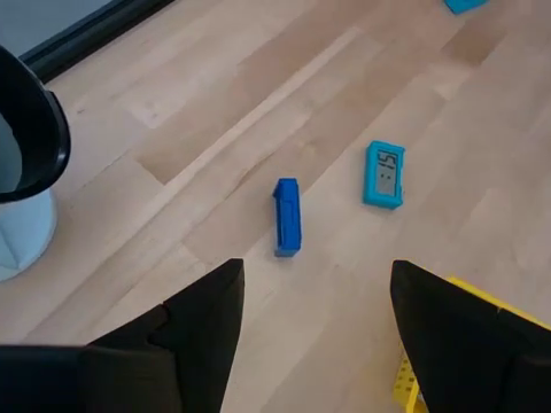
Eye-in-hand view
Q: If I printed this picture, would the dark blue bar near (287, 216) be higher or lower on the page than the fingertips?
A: higher
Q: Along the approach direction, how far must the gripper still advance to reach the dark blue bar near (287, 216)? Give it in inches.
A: 7.8 inches
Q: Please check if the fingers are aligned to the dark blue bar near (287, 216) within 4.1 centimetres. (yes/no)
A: no
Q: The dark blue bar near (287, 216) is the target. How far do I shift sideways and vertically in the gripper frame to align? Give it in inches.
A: 0.3 inches left / 2.2 inches down
